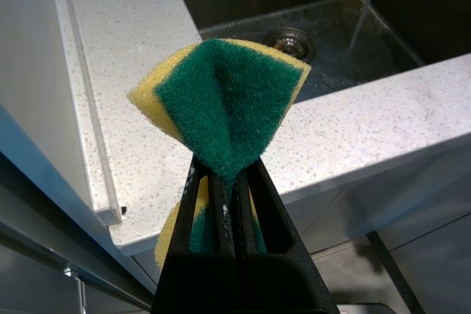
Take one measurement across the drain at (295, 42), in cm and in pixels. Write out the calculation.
Physical size: about 11.4 cm
Edges: (269, 32), (315, 51)
Size in the image = sqrt((315 - 269)^2 + (51 - 32)^2) = 50 px
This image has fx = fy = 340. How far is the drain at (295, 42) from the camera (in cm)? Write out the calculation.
Distance from the camera = focal length * physical size / size in the image = 340 * 11.4 / 50 = 77.5 cm
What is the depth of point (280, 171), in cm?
34.9
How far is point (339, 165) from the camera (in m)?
0.351
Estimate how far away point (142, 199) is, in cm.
34.0
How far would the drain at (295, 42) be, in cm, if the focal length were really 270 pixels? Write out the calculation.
Distance from the camera = focal length * physical size / size in the image = 270 * 11.4 / 50 = 61.6 cm
